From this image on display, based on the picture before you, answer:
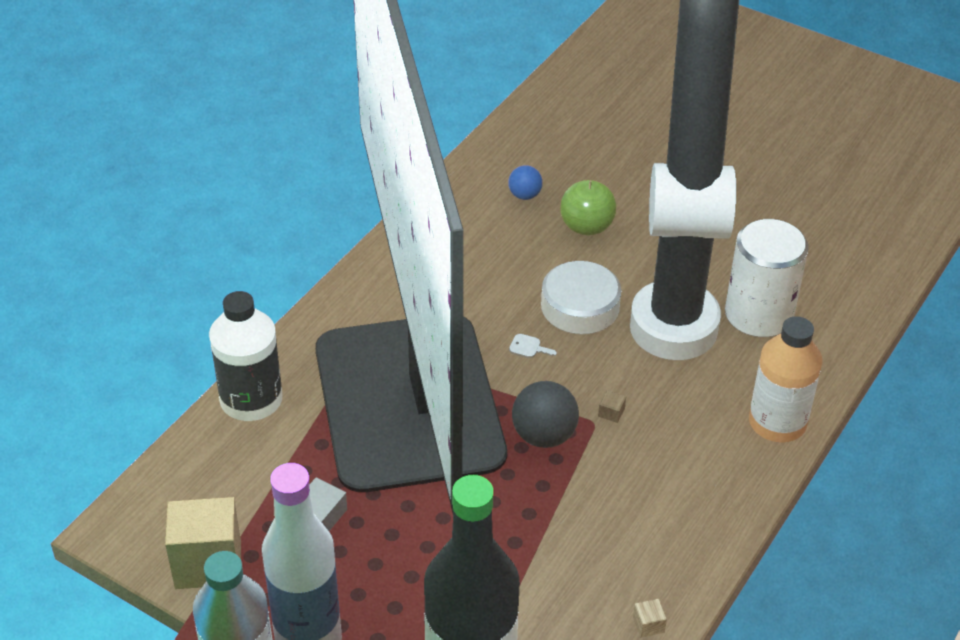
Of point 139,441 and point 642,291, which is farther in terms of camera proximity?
point 139,441

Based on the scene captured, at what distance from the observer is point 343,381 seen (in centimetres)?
165.8

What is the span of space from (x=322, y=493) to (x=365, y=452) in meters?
0.076

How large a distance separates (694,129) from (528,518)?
0.405m

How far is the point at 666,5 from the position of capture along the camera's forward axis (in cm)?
215.1

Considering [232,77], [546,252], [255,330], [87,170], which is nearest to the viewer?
[255,330]

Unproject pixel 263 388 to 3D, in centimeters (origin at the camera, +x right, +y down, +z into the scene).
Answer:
(-21.6, 6.8, 160.7)

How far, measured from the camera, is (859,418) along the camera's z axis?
9.151 ft

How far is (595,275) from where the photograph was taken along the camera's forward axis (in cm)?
173.7

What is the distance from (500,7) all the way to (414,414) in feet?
7.102

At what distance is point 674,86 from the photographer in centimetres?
153.9

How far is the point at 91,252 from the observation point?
306.0 centimetres

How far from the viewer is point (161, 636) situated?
2.465 metres

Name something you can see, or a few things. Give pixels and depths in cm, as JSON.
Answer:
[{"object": "monitor", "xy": [431, 293], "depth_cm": 129.7}, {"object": "cube", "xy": [612, 406], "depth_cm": 162.4}]

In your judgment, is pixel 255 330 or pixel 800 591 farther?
pixel 800 591

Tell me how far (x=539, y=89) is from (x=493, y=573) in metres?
0.922

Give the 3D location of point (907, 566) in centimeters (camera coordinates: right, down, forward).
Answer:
(68.3, 39.4, 257.2)

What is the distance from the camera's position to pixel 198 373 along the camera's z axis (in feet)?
9.338
